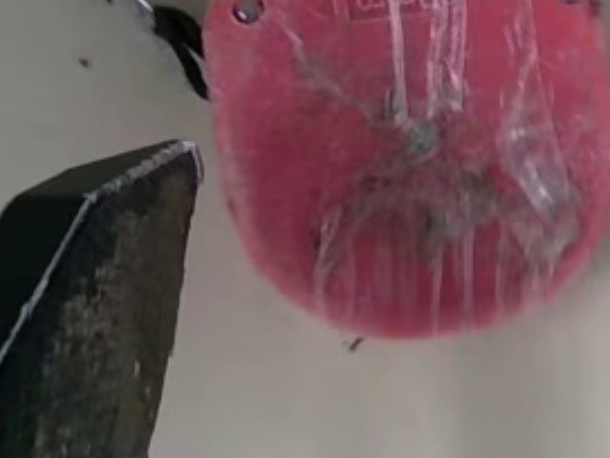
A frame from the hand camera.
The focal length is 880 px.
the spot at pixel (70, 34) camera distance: 13.1 cm
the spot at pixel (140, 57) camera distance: 13.1 cm
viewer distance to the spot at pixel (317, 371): 12.9 cm
